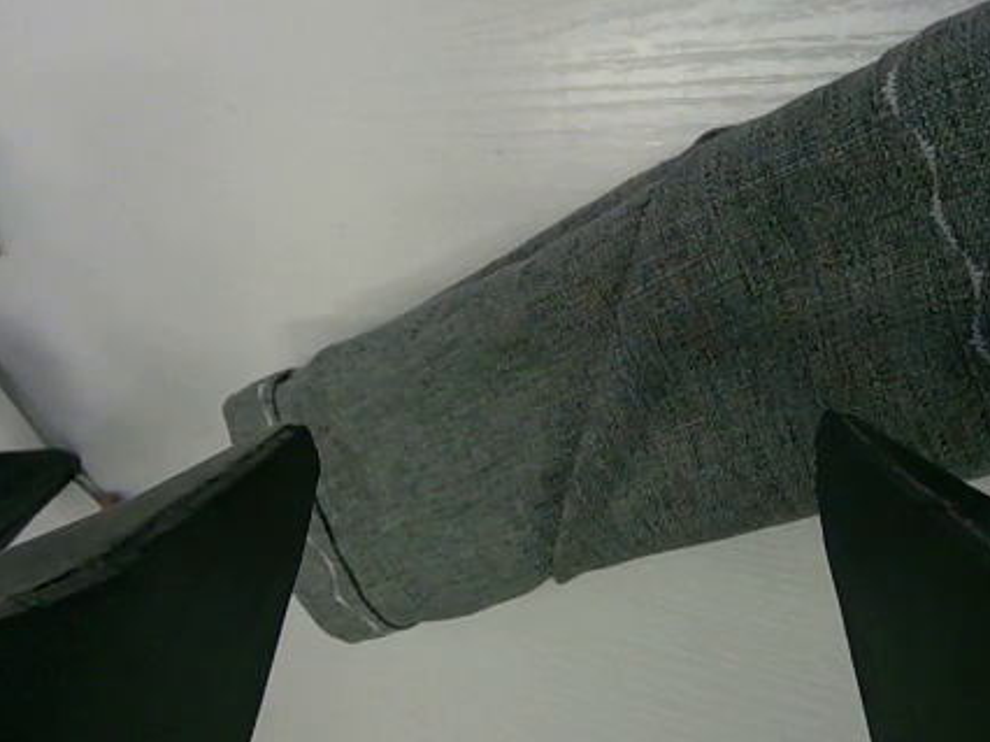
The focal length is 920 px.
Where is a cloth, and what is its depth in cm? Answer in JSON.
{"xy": [933, 250], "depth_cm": 16.1}
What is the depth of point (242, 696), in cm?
12.0
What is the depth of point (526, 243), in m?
0.238
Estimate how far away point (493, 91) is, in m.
0.241
